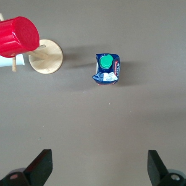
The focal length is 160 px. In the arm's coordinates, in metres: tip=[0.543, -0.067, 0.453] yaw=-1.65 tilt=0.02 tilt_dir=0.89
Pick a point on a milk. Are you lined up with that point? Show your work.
Milk: pixel (106, 69)
Where the gripper would land: (109, 105)
Error right in the picture ≈ -0.001 m
Error up in the picture ≈ 0.117 m
Picture right, in the arm's axes = (cos(yaw), sin(yaw)) = (cos(-1.65), sin(-1.65)) = (-0.079, -0.997)
Picture up, in the arm's axes = (-sin(yaw), cos(yaw)) = (0.997, -0.079)
Move = error right · picture right + error up · picture up = -0.001 · (-0.079, -0.997) + 0.117 · (0.997, -0.079) = (0.117, -0.008) m
Target = tip + move = (0.543, -0.067) + (0.117, -0.008) = (0.660, -0.075) m
Length of the move = √(0.117² + (-0.008)²) = 0.117 m
Lined up (within 0.02 m)? 0.117 ≥ 0.02, so no
